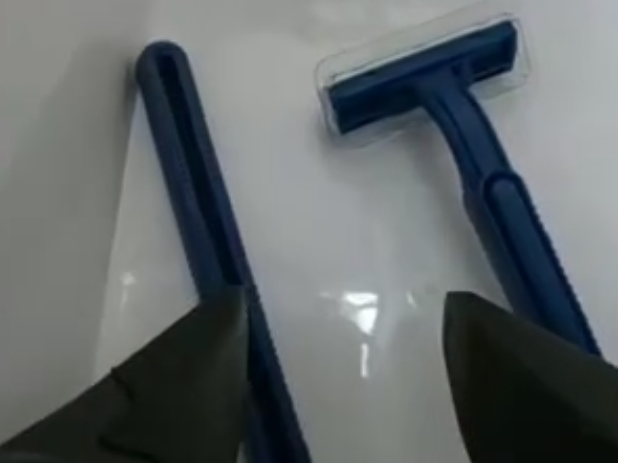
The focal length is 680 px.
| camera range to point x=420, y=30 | 14.3 cm |
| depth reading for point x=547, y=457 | 7.5 cm |
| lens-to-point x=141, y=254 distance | 12.9 cm |
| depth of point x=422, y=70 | 12.7 cm |
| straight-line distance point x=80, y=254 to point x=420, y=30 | 8.3 cm |
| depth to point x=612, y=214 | 13.7 cm |
